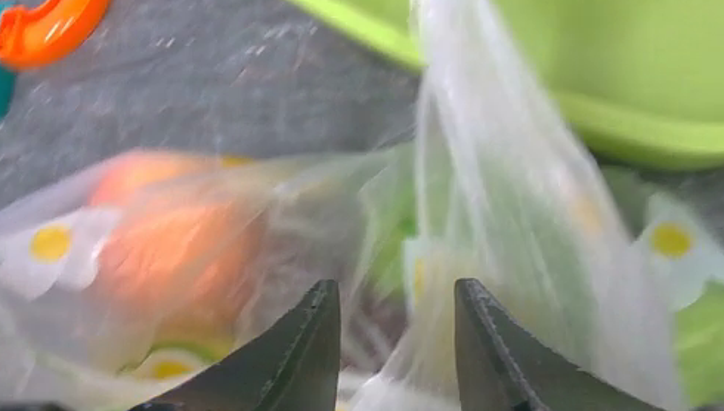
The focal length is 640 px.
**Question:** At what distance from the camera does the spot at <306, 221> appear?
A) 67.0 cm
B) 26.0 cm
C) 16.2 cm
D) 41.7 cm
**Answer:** B

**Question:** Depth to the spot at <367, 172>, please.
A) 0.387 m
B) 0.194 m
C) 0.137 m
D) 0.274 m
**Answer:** D

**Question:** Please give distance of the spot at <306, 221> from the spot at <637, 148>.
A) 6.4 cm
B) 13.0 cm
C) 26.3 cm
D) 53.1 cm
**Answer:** B

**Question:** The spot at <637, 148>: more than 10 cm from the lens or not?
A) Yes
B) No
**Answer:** A

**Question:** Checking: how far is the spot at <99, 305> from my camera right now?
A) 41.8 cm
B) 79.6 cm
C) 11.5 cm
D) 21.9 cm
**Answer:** D

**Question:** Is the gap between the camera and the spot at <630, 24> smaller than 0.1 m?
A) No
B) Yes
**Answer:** A

